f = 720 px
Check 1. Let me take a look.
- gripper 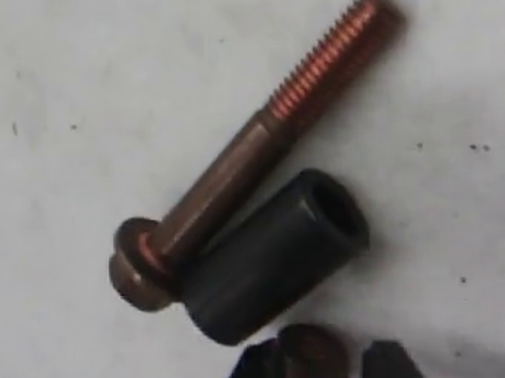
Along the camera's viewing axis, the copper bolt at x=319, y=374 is 5.0 in out.
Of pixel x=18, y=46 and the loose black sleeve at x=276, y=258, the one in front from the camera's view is the loose black sleeve at x=276, y=258.
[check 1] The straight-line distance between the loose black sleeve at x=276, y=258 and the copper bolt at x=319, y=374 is 0.9 in.
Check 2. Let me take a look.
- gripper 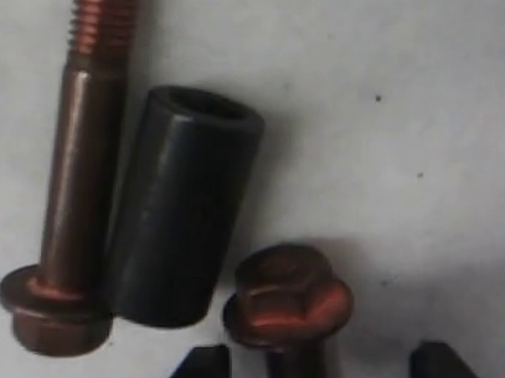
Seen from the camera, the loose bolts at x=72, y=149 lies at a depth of 4.3 in.
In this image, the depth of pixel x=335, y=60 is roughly 4.3 in.
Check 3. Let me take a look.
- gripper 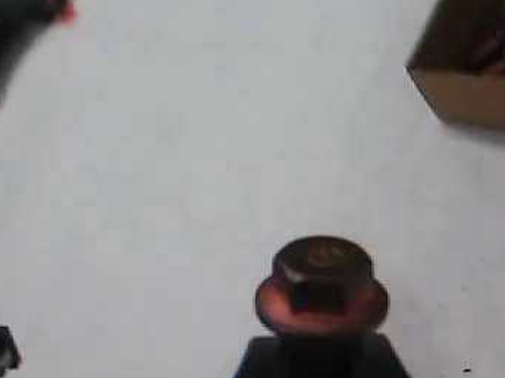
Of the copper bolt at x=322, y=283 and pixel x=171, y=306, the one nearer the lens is the copper bolt at x=322, y=283.
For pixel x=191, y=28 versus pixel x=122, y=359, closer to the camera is pixel x=122, y=359.
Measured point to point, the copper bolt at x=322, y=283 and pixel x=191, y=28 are 19.1 in apart.
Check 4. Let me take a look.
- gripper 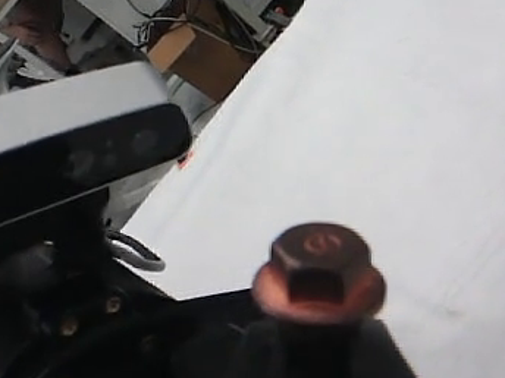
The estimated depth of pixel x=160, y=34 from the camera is 94.0 in.
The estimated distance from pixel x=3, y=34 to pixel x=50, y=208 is 102.8 in.
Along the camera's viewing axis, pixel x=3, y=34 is 102.4 in out.
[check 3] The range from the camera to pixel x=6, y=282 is 21.4 in.
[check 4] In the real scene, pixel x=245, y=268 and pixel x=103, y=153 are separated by 14.0 in, point to point.
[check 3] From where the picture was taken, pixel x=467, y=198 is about 13.7 in away.
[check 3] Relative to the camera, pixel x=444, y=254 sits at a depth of 13.5 in.
